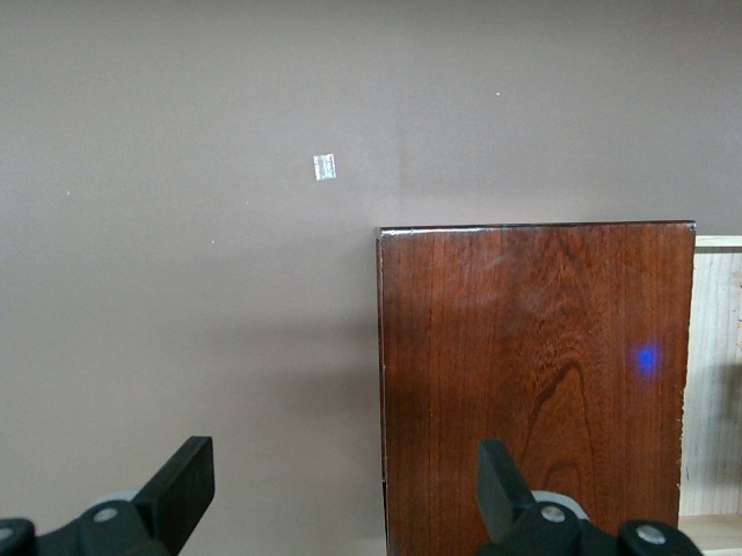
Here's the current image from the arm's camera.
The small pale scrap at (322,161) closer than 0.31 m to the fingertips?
No.

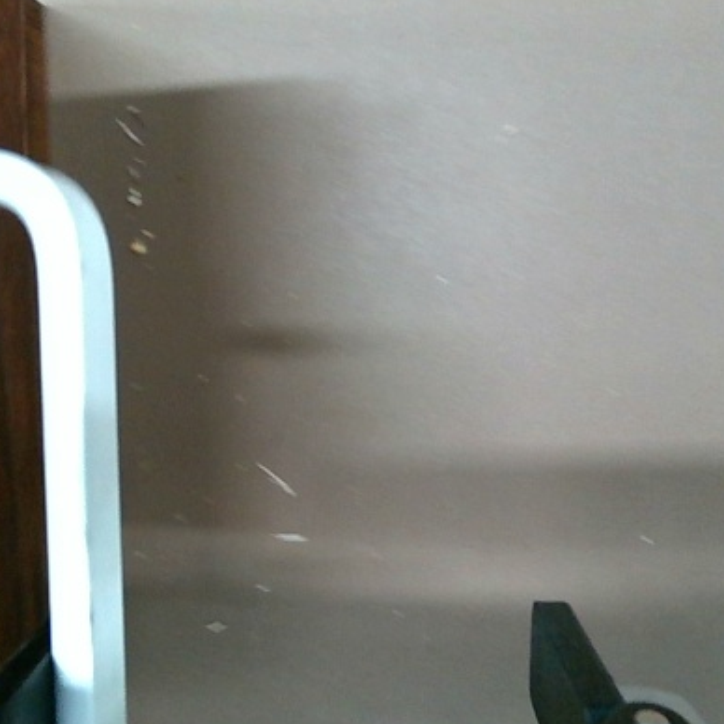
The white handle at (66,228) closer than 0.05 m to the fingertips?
No.

